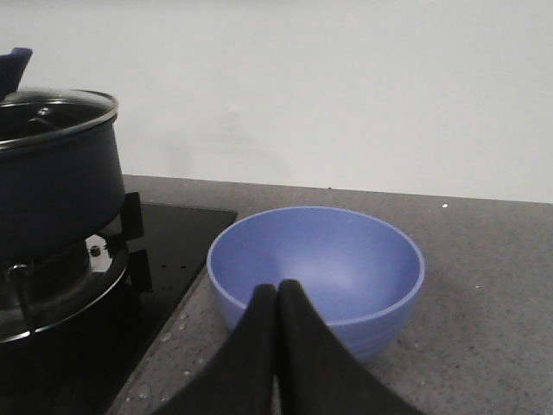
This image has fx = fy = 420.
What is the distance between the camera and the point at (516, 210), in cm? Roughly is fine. The distance from the camera to the point at (516, 210) is 52cm.
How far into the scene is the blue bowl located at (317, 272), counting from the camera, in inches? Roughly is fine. The depth of the blue bowl located at (317, 272) is 14in.
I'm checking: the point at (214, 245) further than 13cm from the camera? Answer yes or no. yes
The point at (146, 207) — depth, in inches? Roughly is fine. The camera sees the point at (146, 207) at a depth of 21in.
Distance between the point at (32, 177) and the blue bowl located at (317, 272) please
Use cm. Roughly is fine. As the crow flies, the point at (32, 177) to the blue bowl located at (317, 272) is 23cm.
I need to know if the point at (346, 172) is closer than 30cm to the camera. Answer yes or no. no
